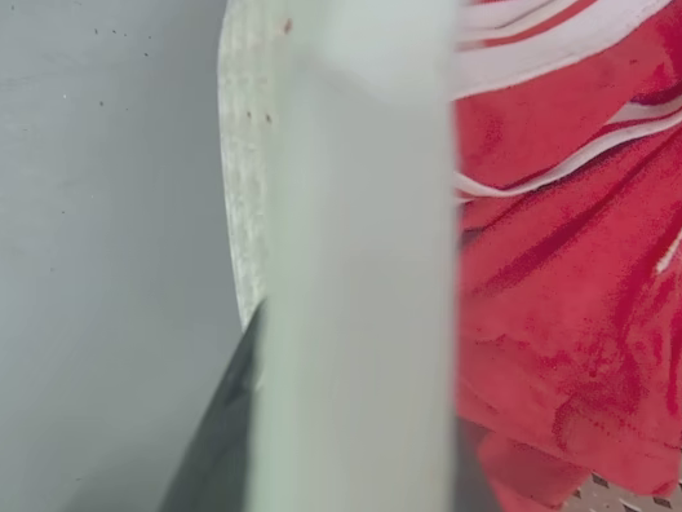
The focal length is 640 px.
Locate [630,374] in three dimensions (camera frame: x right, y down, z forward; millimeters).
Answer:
(103, 42, 222)

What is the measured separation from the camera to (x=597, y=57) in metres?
0.197

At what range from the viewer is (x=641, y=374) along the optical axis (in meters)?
0.220

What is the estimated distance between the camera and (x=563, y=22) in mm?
191

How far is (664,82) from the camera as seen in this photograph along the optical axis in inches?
7.92

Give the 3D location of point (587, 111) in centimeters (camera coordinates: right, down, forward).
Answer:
(7.8, -4.6, 20.0)

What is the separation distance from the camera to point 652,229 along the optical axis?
0.704ft

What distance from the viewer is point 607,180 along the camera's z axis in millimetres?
211

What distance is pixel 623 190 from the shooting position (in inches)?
8.32

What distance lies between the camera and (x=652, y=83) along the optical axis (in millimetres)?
201

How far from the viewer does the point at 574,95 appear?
19.9 centimetres
